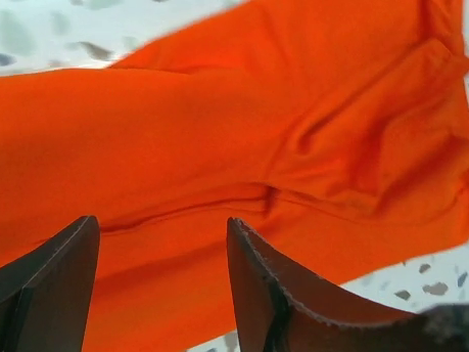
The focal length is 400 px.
Question: What is the distance between the camera and the orange cloth @ column 305, row 114, in m?
Answer: 0.277

Question: Left or right of the gripper: the orange cloth @ column 305, row 114?
Answer: right

